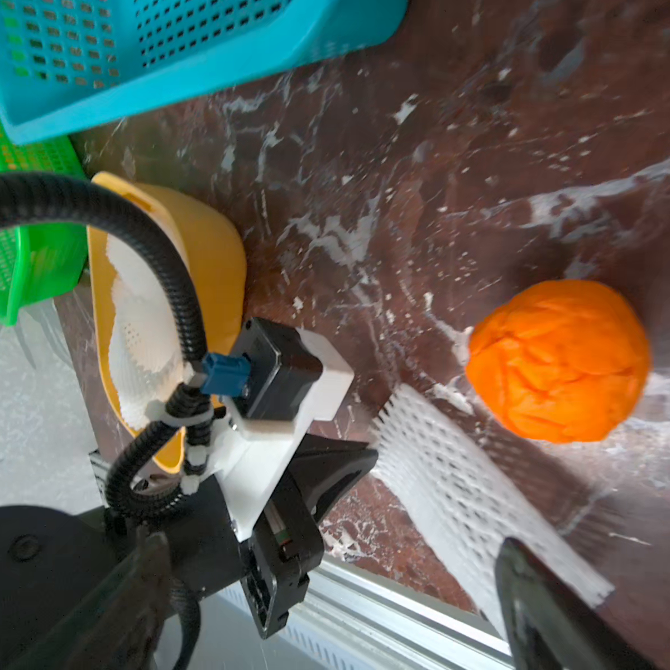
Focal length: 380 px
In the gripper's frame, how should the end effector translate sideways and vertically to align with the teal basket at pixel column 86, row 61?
21.3 centimetres left, 14.1 centimetres up.
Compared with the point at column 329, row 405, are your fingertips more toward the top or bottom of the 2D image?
Bottom.
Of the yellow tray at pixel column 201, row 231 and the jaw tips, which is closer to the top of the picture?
The yellow tray at pixel column 201, row 231.
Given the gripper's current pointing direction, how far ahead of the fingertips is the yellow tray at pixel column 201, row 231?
21.5 centimetres.
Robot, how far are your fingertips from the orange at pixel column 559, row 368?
10.4 centimetres.
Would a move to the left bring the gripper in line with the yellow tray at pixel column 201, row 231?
Yes.
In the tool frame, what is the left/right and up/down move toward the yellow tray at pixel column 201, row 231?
9.5 centimetres left, 2.9 centimetres up.
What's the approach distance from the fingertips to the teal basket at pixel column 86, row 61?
32.5 centimetres.
